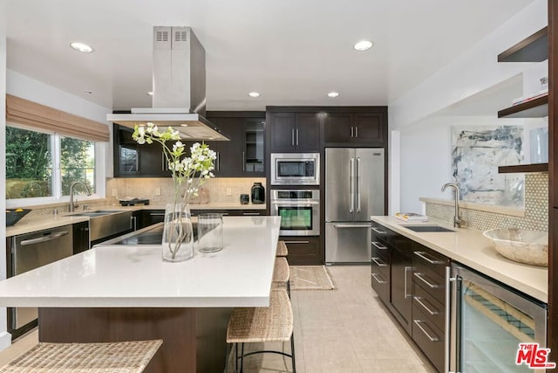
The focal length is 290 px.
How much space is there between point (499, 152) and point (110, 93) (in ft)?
18.2

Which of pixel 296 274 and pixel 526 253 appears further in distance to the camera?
pixel 296 274

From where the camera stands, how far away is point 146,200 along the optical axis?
463cm

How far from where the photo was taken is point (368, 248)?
14.4 ft

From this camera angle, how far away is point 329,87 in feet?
11.5

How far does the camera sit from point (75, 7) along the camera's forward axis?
1843 mm

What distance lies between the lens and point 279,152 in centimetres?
443

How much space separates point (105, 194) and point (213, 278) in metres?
4.01

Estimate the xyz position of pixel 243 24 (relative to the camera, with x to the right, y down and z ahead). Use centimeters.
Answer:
(-25, -115, 205)

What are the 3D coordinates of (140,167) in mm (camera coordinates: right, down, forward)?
(-2226, -309, 4652)

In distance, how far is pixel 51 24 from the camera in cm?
205

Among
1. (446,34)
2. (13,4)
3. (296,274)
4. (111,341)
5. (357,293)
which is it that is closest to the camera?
(111,341)

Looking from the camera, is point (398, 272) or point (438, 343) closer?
point (438, 343)

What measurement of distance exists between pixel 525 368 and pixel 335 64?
8.31ft

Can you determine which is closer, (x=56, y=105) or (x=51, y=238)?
(x=51, y=238)

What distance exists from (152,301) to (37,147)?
3.43 m

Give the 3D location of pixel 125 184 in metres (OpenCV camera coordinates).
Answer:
(-2.58, -0.03, 4.87)

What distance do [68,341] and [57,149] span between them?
323 centimetres

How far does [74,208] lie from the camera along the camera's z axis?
12.2 ft

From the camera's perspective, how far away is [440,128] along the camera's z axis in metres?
4.57

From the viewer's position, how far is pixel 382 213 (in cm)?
438

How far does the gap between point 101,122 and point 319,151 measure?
3.28m

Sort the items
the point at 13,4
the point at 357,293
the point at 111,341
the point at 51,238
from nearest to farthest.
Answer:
the point at 111,341, the point at 13,4, the point at 51,238, the point at 357,293
